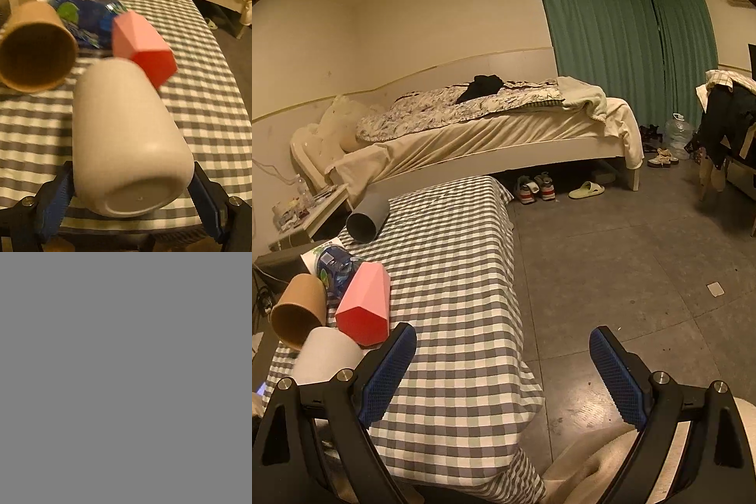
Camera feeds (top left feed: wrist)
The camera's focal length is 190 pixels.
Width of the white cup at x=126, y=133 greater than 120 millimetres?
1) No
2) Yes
1) No
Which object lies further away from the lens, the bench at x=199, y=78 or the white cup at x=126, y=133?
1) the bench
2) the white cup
1) the bench
